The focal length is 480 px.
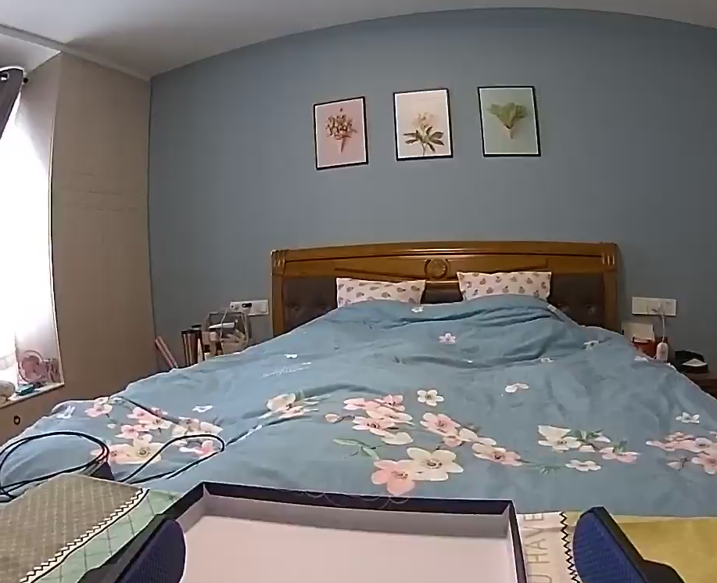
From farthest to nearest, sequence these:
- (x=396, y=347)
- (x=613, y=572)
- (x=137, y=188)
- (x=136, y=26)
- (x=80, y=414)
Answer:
(x=137, y=188) > (x=136, y=26) > (x=396, y=347) > (x=80, y=414) > (x=613, y=572)

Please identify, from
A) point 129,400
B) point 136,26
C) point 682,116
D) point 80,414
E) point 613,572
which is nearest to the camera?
point 613,572

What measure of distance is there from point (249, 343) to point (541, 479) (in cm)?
225.5

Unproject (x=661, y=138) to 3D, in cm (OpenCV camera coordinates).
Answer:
(155.1, -88.4, 208.5)

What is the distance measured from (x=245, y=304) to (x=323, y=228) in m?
0.643

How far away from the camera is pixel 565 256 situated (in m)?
2.193

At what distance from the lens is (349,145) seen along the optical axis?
8.423 ft

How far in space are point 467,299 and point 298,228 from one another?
1.041m

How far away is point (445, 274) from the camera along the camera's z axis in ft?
7.701

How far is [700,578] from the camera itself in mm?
245

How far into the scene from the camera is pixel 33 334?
2261 millimetres

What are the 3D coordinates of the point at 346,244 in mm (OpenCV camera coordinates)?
(-63, -254, 2591)

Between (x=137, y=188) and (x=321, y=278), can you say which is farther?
(x=137, y=188)

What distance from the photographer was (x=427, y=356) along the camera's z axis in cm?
146.1

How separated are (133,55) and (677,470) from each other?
3.264 meters

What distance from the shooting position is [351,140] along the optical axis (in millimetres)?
2563

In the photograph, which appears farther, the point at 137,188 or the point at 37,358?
the point at 137,188

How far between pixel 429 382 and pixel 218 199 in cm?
212.1

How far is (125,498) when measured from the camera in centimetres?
44.8

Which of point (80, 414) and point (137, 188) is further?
point (137, 188)

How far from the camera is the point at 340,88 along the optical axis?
257.2 centimetres

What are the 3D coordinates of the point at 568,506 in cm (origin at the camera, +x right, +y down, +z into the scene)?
(26.9, 26.4, 52.2)

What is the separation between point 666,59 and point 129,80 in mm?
3226
